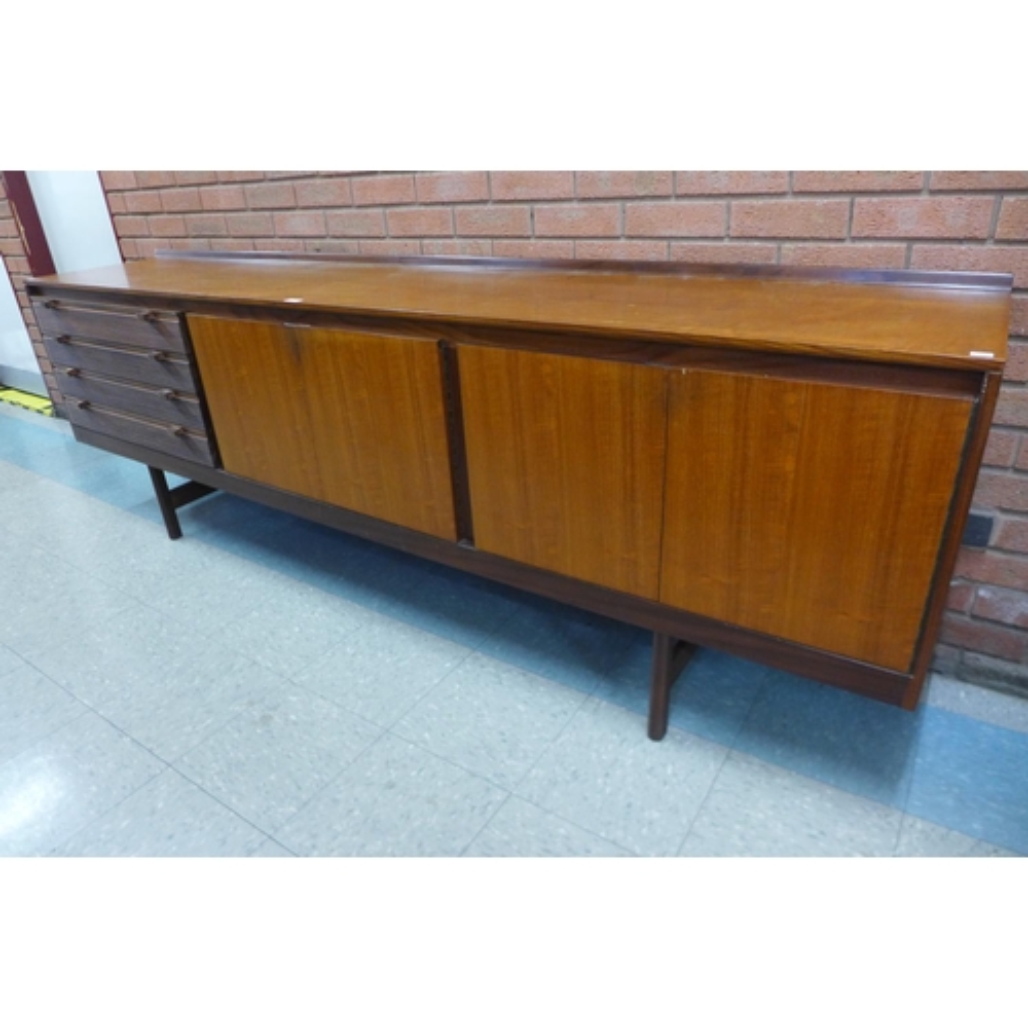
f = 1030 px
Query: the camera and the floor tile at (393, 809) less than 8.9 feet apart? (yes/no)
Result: Yes
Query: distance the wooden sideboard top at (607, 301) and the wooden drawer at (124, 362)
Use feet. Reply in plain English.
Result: It's about 4.2 feet.
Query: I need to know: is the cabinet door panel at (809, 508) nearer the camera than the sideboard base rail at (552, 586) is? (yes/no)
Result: Yes
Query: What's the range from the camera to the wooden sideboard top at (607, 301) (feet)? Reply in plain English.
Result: Estimated at 6.0 feet.
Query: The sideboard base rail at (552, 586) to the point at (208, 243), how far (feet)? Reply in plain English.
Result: Roughly 5.5 feet.
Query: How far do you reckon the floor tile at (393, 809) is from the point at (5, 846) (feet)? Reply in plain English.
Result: Straight line: 2.2 feet.
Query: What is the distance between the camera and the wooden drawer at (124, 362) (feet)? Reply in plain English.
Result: That's 8.2 feet.
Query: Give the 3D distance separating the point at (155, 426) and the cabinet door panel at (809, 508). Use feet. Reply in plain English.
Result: Approximately 5.4 feet.
